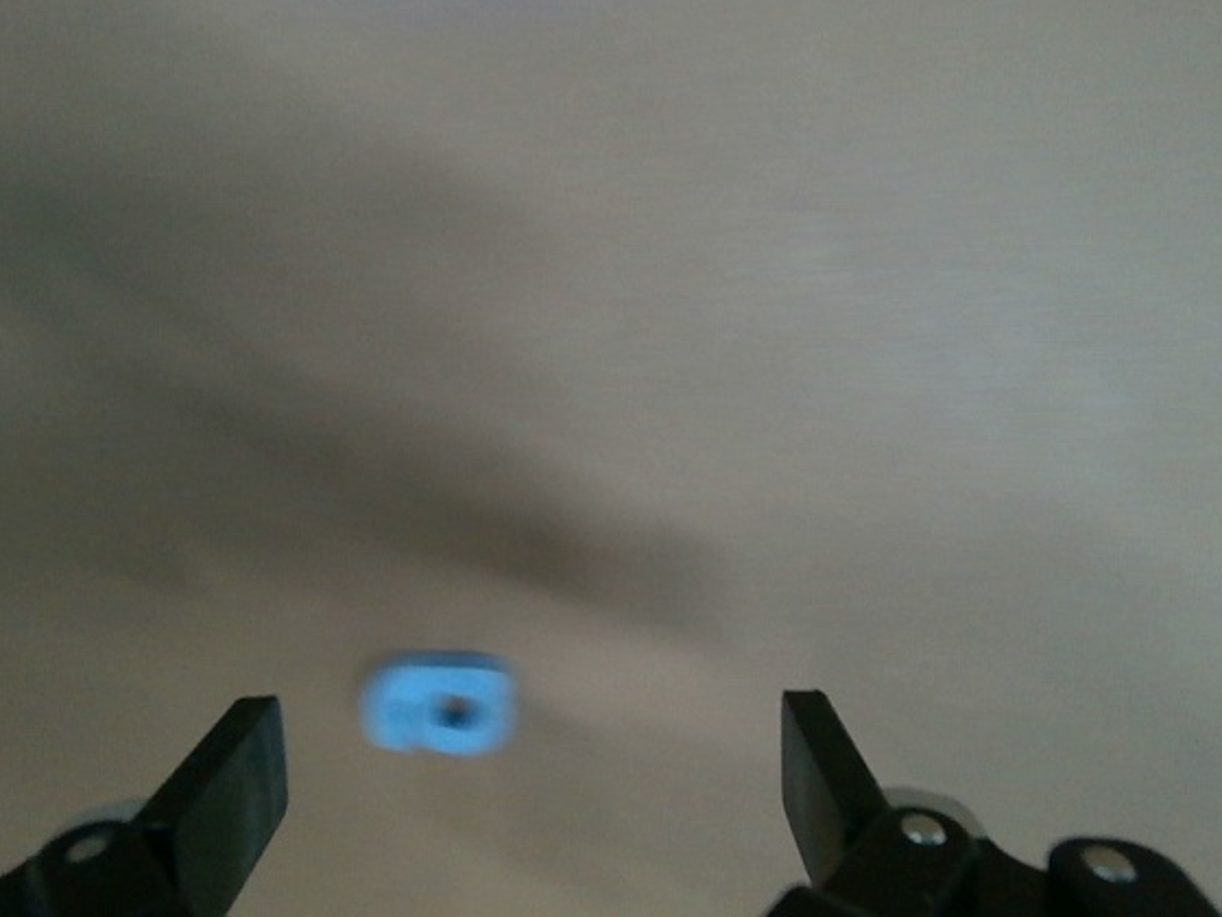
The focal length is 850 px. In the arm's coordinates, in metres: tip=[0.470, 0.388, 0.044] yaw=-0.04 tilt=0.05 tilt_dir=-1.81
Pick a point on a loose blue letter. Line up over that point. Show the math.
Loose blue letter: pixel (439, 706)
Spot straight below the gripper: (546, 605)
Error right in the picture ≈ -0.027 m
Error up in the picture ≈ -0.023 m
Picture right, in the arm's axes = (cos(yaw), sin(yaw)) = (cos(-0.04), sin(-0.04)) = (0.999, -0.040)
Picture up, in the arm's axes = (-sin(yaw), cos(yaw)) = (0.040, 0.999)
Move = error right * picture right + error up * picture up = -0.027 * (0.999, -0.040) + (-0.023) * (0.040, 0.999) = (-0.028, -0.022) m
Goal = tip + move = (0.470, 0.388) + (-0.028, -0.022) = (0.442, 0.366) m
Length of the move = sqrt((-0.028)^2 + (-0.022)^2) = 0.036 m
Lined up already (within 0.02 m)? 0.036 >= 0.02, so no
